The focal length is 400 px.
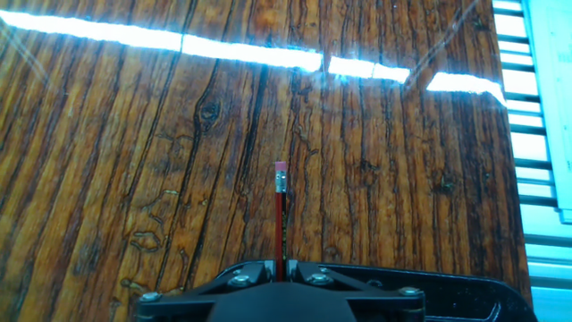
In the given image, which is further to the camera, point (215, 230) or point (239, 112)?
point (239, 112)

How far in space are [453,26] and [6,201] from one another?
0.505 m

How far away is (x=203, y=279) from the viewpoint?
0.356 m

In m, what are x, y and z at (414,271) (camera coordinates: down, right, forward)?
(0.102, 0.113, 0.365)

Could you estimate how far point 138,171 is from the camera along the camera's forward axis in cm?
38.5

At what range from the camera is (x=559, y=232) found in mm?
401

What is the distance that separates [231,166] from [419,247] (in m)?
0.195

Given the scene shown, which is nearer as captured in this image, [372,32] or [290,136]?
[290,136]

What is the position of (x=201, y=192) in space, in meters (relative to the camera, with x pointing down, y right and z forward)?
(0.033, -0.083, 0.384)

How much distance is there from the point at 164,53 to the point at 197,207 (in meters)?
0.176

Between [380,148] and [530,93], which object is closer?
[380,148]

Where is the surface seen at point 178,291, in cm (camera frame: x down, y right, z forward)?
(11.5, -9.5, 35.1)

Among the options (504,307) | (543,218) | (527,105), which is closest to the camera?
(504,307)

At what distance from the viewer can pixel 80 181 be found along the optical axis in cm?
37.8

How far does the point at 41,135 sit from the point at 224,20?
22.3cm

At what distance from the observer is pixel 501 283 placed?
36.3 centimetres

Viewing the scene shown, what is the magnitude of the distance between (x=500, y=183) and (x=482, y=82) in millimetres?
119

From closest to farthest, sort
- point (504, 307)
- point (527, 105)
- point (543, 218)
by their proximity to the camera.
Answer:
1. point (504, 307)
2. point (543, 218)
3. point (527, 105)

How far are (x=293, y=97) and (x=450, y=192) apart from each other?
0.187m

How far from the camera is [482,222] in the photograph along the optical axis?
0.398 meters

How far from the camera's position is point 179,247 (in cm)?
36.3

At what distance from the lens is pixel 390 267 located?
1.226 ft

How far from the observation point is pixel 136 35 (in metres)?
0.440
